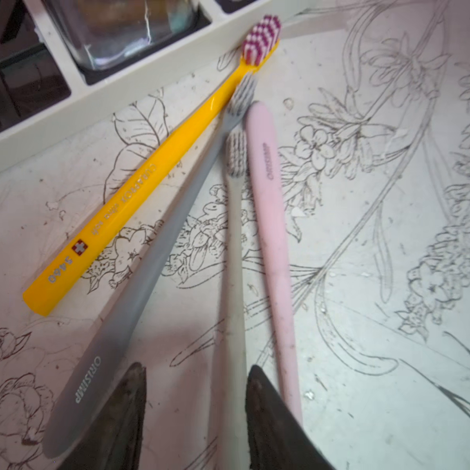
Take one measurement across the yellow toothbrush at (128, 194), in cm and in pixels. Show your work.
True span ≈ 17.6 cm
Endpoints: (31, 308), (279, 21)
Span in pixels = √((279 - 31)² + (308 - 21)²) = 379 px
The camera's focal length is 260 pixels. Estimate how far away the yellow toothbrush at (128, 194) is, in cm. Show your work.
Depth = focal length × true span / span in pixels = 260 × 17.6 / 379 = 12.1 cm
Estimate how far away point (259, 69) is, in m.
0.149
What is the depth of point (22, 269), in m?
0.126
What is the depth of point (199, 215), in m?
0.133
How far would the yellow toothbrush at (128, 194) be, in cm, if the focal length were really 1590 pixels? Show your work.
Depth = focal length × true span / span in pixels = 1590 × 17.6 / 379 = 73.8 cm
